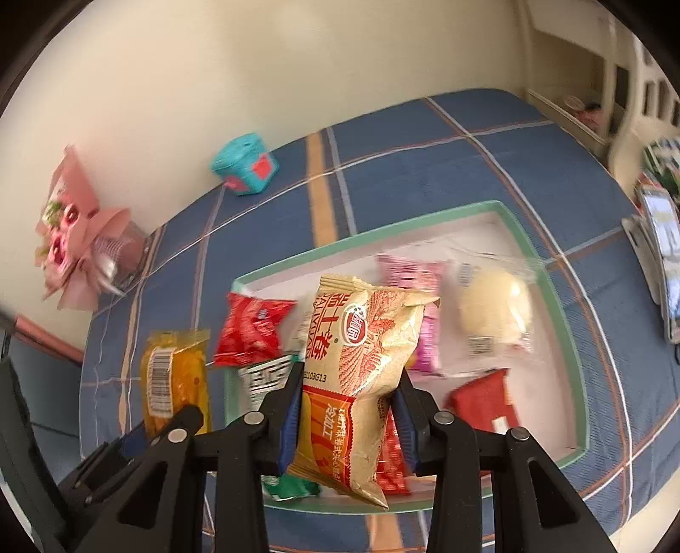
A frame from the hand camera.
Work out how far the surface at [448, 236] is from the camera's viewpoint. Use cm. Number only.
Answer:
23.7
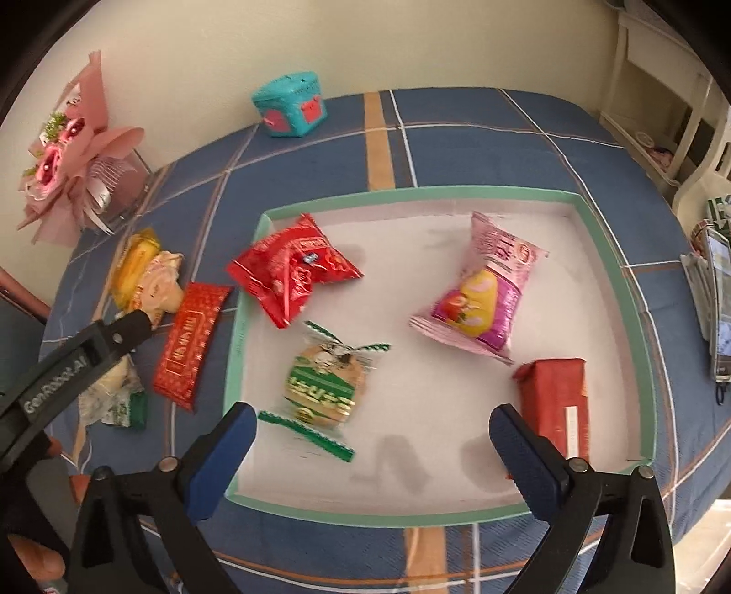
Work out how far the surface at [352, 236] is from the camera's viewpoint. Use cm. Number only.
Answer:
23.0
